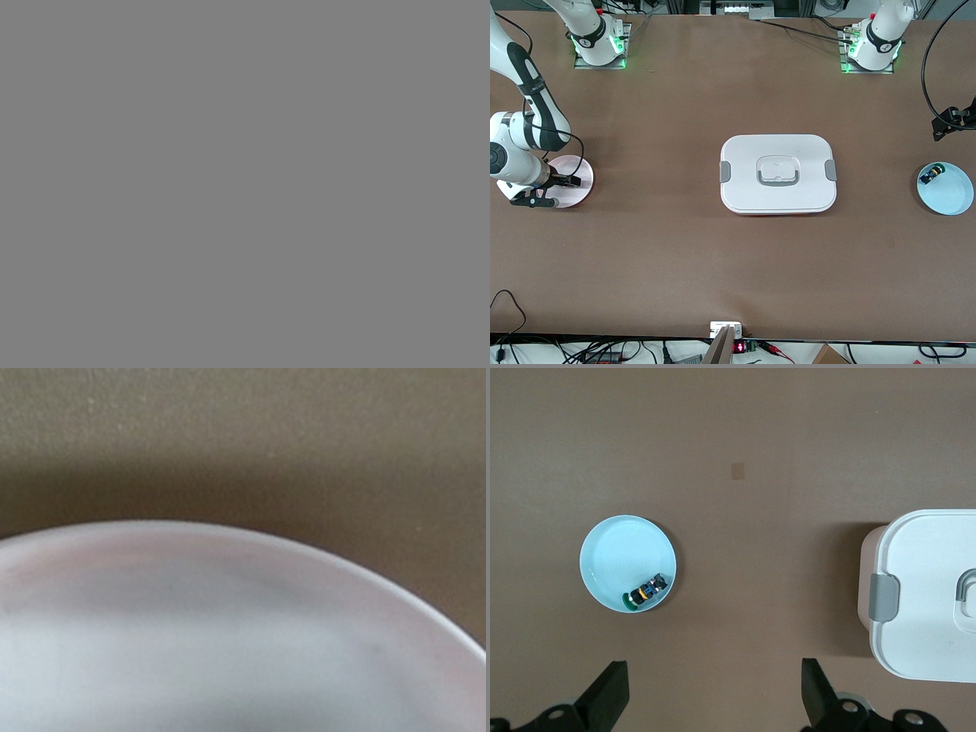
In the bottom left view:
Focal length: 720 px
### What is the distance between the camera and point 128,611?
14.1 cm

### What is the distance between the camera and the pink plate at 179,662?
14.5 cm

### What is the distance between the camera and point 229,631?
14.4 cm

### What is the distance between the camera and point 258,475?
14.3 cm

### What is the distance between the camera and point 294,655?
14.6 cm

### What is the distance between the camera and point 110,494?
14.0 cm

